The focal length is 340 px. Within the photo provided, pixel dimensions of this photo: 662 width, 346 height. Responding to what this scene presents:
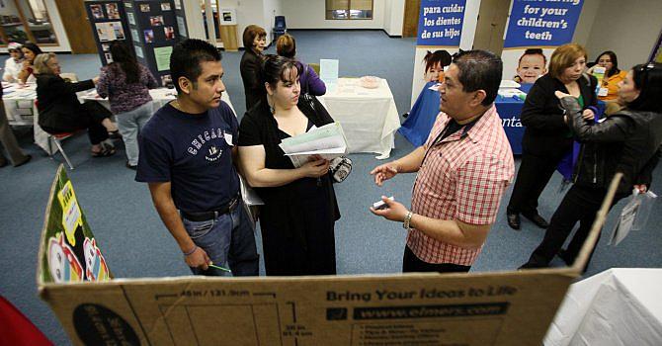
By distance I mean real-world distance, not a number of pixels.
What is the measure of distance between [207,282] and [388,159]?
12.5ft

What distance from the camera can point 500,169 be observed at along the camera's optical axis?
1116 mm

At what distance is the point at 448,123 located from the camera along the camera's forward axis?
144 centimetres

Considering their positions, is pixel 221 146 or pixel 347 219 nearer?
pixel 221 146

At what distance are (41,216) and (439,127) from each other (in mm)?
3675

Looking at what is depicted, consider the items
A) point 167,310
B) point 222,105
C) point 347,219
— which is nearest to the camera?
point 167,310

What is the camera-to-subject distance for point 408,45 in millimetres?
10828

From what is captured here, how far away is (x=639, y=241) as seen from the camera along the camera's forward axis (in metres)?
2.83

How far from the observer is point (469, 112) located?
1259 mm

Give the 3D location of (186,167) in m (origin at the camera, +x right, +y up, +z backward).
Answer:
(-0.63, 0.02, -1.45)

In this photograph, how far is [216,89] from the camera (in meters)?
1.42

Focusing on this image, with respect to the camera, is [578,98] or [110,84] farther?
[110,84]

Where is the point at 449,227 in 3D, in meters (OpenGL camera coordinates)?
(0.42, -0.20, -1.20)

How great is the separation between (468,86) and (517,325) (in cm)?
91

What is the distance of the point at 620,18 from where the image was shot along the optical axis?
640 centimetres

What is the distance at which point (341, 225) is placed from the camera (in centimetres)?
304

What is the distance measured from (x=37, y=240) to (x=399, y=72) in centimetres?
727

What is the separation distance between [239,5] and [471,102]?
10.1m

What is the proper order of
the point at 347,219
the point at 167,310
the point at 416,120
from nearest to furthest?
the point at 167,310
the point at 347,219
the point at 416,120

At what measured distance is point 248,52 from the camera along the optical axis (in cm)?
337

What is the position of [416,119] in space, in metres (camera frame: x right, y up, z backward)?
(1.18, 0.74, -4.64)

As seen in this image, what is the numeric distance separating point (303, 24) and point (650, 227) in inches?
491

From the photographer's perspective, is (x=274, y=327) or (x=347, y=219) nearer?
(x=274, y=327)
